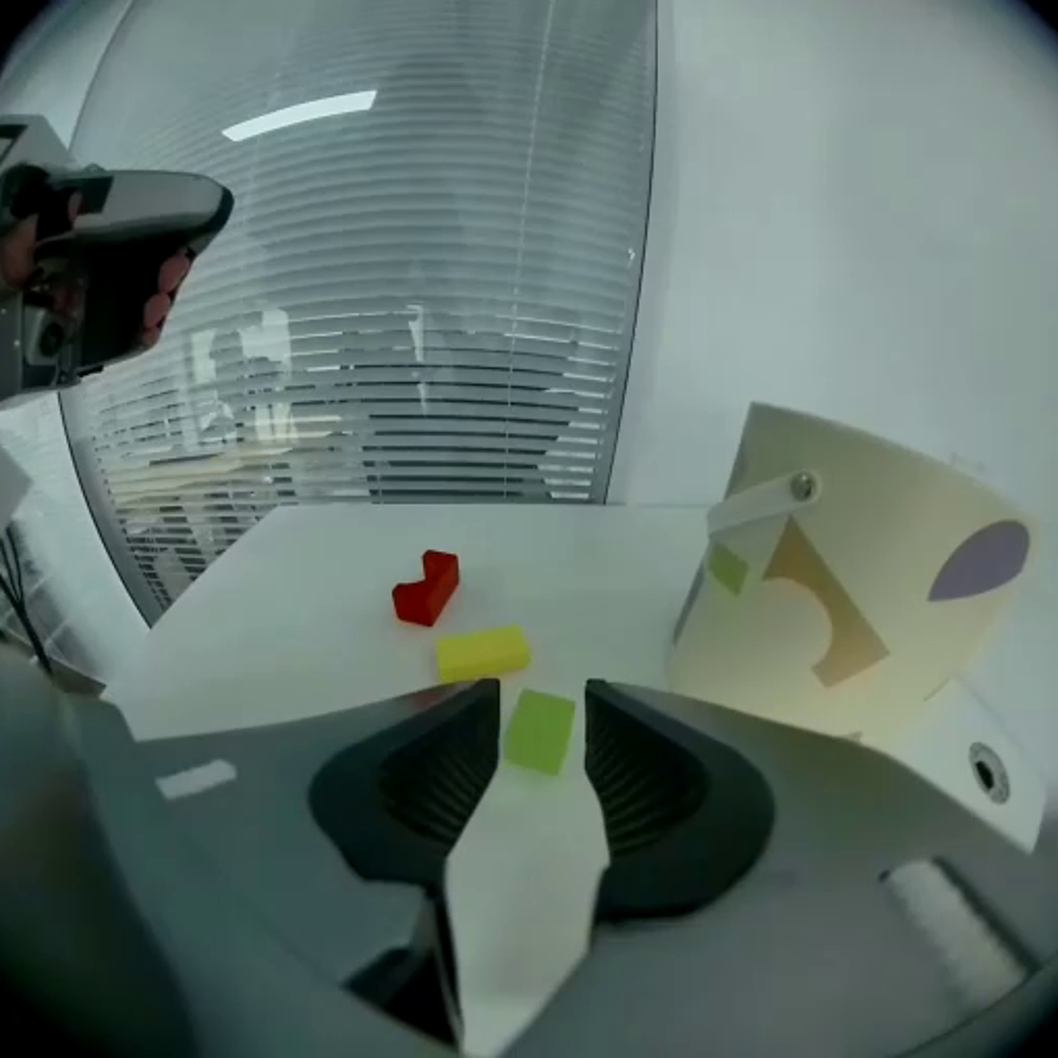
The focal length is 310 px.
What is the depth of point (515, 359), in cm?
39.7
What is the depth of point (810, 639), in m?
0.104
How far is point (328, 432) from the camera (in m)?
0.389
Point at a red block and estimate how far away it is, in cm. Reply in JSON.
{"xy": [420, 602], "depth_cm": 22.1}
